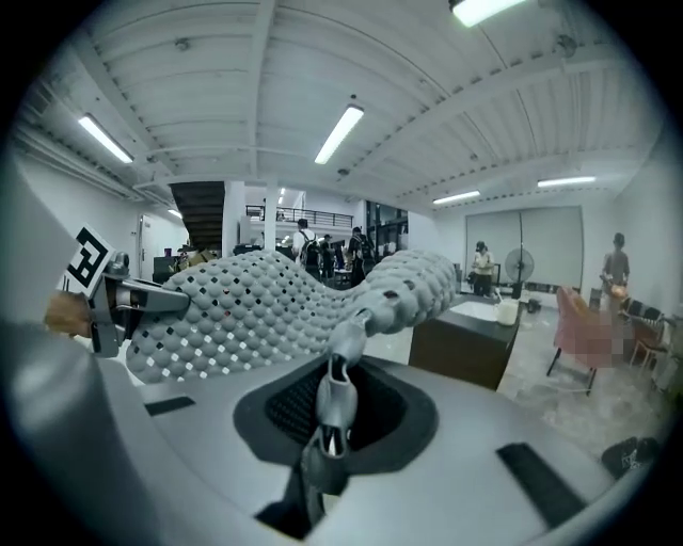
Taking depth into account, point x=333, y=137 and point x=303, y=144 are 0.81 metres apart.
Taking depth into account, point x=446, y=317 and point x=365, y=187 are 3.88 metres apart.
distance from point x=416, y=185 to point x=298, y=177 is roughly 2.79 metres
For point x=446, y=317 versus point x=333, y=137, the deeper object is point x=333, y=137.
